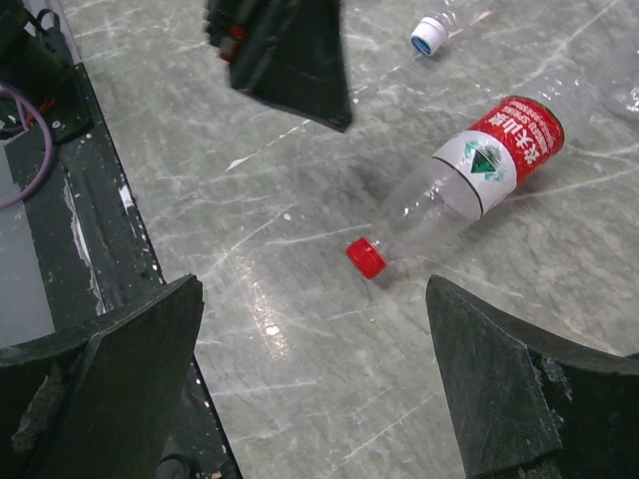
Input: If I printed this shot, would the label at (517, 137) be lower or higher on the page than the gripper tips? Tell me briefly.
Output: In the shot, the label at (517, 137) appears higher than the gripper tips.
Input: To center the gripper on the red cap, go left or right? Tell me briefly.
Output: For alignment with the red cap, the direction of travel is right.
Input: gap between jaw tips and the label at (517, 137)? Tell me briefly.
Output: From the fingertips, the distance to the label at (517, 137) comes to 0.226 m.
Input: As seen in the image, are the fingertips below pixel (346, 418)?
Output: No.
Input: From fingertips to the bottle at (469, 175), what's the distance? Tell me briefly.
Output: Measured from the fingertips, the bottle at (469, 175) is 0.189 m away.
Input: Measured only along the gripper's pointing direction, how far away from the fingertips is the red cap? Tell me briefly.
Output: The gripper's remaining advance to be level with the red cap is 0.098 m.
